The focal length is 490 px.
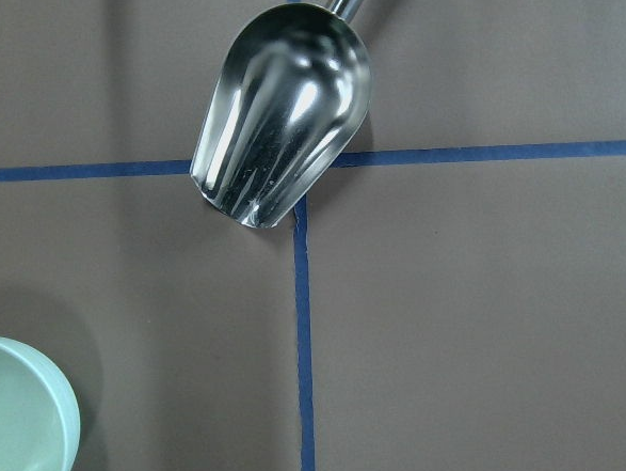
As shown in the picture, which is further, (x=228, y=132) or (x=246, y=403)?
(x=246, y=403)

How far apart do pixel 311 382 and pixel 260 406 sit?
0.134 ft

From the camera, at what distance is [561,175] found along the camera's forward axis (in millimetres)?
342

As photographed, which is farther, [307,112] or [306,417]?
[306,417]

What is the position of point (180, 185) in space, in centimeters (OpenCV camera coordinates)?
(-9.6, -3.6, 35.8)

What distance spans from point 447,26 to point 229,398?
307 mm

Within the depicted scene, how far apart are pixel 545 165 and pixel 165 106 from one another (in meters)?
0.273

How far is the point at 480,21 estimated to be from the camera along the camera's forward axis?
0.344 metres

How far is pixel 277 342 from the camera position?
35.5 cm

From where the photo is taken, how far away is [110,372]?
0.363 metres

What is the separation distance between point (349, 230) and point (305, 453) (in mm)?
163

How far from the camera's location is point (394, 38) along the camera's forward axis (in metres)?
0.348

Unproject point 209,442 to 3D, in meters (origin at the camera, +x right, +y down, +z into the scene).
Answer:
(-0.075, 0.150, 0.358)

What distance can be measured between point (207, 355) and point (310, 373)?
0.076m

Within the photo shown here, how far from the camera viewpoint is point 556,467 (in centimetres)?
34.3

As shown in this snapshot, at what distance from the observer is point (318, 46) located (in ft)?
1.040

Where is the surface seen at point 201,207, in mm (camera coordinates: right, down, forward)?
(-81, -20, 357)

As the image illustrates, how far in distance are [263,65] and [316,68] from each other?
0.113 ft

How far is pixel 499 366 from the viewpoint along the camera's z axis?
0.345 meters

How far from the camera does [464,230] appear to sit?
0.346 m
